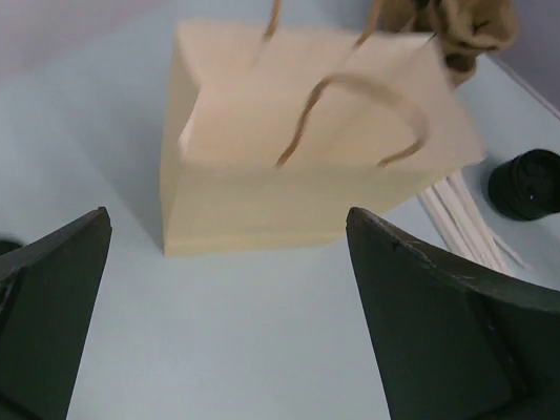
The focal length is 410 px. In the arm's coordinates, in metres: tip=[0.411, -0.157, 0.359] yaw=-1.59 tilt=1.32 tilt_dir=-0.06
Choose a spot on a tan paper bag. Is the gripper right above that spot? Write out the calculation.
Tan paper bag: pixel (312, 147)
Spot straight below the gripper: (180, 308)
Gap right in the picture ≈ 0.152 m
Gap up in the picture ≈ 0.186 m
Picture right, in the arm's axes = (cos(yaw), sin(yaw)) = (cos(-1.59), sin(-1.59)) = (-0.019, -1.000)
Picture up, in the arm's axes = (-sin(yaw), cos(yaw)) = (1.000, -0.019)
Move = gap right · picture right + gap up · picture up = 0.152 · (-0.019, -1.000) + 0.186 · (1.000, -0.019) = (0.183, -0.156) m
Target = tip + move = (0.411, -0.157) + (0.183, -0.156) = (0.594, -0.313) m
Length of the move = √(0.183² + (-0.156)²) = 0.240 m
Lined up (within 0.02 m)? 0.240 ≥ 0.02, so no
